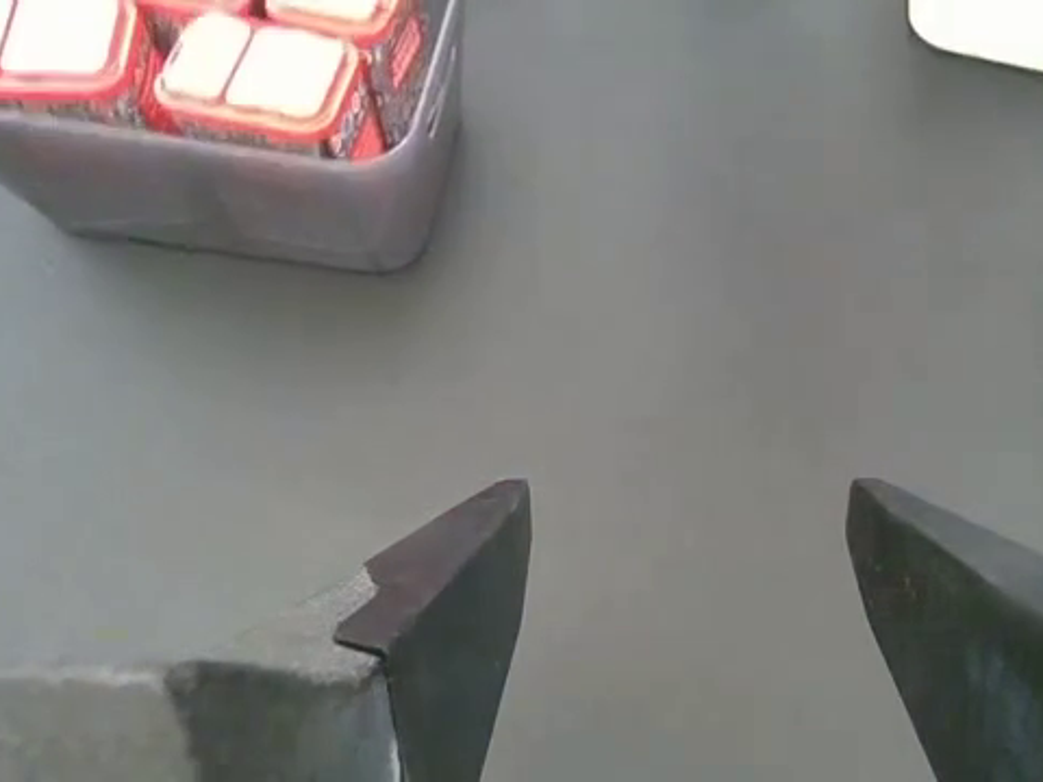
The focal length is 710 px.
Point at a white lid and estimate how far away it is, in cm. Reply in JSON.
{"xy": [294, 57], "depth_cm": 26.2}
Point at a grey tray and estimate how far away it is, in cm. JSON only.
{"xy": [120, 183], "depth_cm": 27.6}
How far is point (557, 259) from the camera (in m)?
0.34
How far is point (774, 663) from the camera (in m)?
0.28
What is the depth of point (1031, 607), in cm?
6.5
